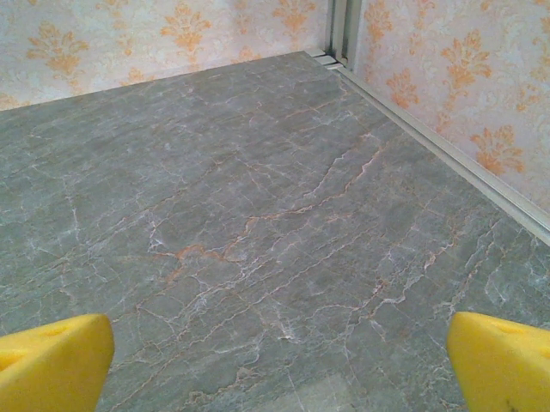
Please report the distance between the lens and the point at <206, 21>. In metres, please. 0.406
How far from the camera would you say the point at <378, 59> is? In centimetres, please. 43.2
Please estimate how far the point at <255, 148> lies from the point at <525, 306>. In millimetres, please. 210
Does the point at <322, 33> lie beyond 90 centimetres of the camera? No.
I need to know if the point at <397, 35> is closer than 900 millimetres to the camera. Yes.
